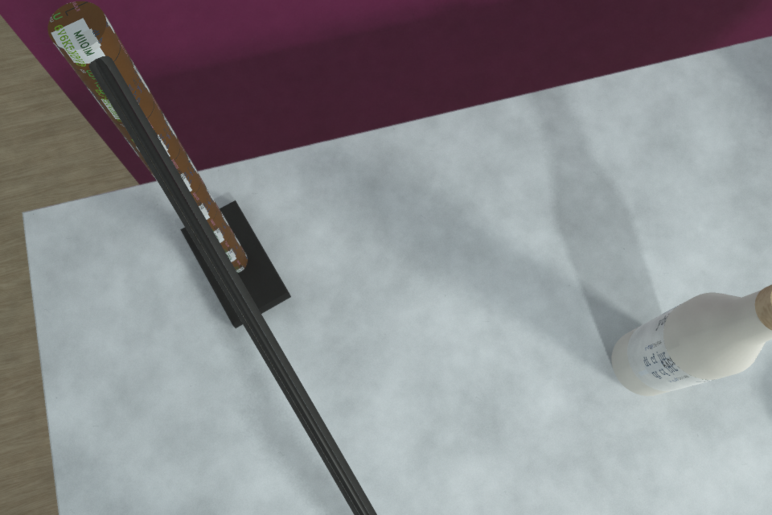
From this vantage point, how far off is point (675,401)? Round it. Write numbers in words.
Sixty centimetres.
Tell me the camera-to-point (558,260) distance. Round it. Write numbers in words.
Sixty-four centimetres.
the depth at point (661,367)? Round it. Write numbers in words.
Fifty-two centimetres.
